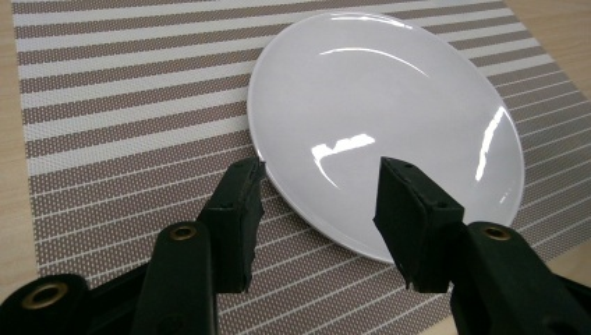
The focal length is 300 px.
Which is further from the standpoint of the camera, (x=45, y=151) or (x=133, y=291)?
(x=45, y=151)

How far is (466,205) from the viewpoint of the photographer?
0.669 feet

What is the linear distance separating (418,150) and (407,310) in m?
0.109

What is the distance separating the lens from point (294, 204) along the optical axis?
0.551 ft

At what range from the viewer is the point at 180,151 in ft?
0.613

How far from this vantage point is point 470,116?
0.788 feet

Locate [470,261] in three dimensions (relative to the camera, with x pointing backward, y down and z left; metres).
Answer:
(-0.065, 0.020, -0.038)

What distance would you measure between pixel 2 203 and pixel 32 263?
0.037m

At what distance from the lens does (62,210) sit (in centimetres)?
16.0

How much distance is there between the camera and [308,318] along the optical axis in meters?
0.163

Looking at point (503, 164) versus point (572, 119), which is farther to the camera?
point (572, 119)

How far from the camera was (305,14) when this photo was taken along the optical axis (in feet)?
0.854

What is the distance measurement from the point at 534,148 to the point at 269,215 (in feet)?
0.755

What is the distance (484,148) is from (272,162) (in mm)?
165

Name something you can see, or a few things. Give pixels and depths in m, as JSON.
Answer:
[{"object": "placemat", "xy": [126, 105], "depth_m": 0.192}, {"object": "plate", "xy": [390, 119], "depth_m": 0.227}]

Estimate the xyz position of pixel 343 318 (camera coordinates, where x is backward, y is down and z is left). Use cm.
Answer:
(-16.6, 8.3, -2.6)

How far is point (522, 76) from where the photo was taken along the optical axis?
0.943ft

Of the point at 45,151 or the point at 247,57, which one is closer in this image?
the point at 45,151
